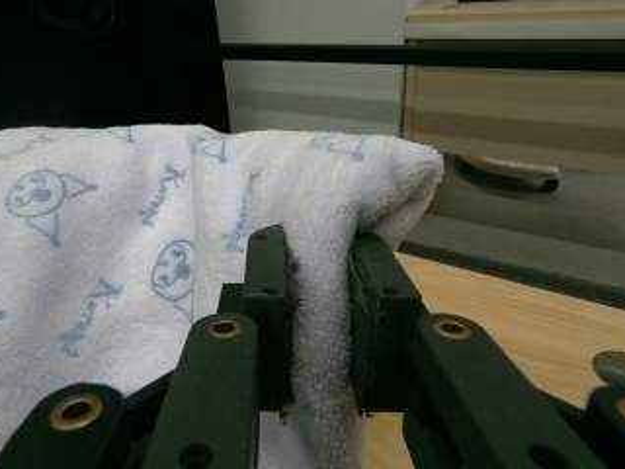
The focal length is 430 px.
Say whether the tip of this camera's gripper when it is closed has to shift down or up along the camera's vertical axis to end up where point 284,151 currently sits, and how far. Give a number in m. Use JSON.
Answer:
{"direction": "up", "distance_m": 0.030}

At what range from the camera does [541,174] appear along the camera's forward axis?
1.724 m

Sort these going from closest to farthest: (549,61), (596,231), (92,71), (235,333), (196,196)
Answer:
1. (235,333)
2. (196,196)
3. (549,61)
4. (92,71)
5. (596,231)

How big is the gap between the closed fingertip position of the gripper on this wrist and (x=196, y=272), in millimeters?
32

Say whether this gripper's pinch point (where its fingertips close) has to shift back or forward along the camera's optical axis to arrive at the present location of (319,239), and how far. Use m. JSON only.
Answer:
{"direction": "back", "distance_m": 0.021}

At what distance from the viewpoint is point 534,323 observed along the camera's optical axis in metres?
0.435

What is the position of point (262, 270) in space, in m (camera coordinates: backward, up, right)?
(-0.083, -0.007, -0.010)

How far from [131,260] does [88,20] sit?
4.054ft

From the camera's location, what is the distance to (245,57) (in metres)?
1.215

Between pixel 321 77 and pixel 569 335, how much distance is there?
3.910ft

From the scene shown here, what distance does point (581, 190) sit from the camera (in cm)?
175.3

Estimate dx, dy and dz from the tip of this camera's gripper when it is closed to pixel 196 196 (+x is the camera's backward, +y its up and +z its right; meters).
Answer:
(-0.023, 0.019, -0.036)

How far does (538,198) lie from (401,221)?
183.4 centimetres

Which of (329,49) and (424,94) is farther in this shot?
(424,94)

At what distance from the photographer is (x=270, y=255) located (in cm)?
8.8

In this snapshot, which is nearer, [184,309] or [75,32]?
[184,309]

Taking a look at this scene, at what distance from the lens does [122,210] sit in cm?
13.3

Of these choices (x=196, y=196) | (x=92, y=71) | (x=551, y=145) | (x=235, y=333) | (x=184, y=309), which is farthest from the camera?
(x=551, y=145)

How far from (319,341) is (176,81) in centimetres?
140.6

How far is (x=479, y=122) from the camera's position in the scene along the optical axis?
1309 millimetres

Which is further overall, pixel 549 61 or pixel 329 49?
pixel 329 49

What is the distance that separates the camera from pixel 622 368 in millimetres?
389

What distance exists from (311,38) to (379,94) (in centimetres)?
27.9

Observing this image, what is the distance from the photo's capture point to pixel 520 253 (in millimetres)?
1452

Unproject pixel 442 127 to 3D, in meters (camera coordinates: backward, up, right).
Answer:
(-1.365, 0.333, 0.402)

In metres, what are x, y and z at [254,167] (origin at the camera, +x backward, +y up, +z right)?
(-0.128, 0.020, -0.018)

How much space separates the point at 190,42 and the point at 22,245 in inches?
51.92
